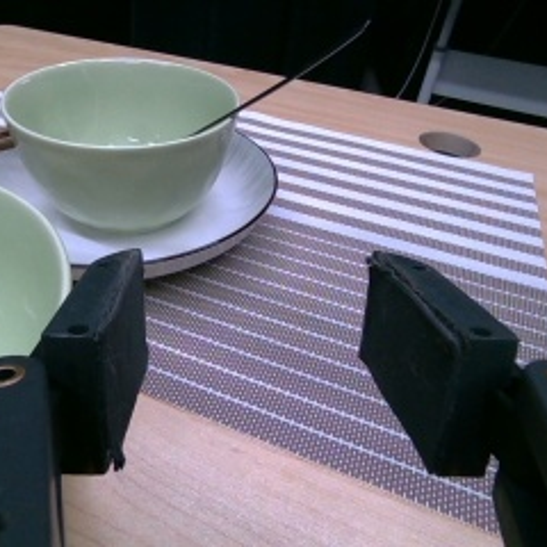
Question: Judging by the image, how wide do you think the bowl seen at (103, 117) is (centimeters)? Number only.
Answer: 9.8

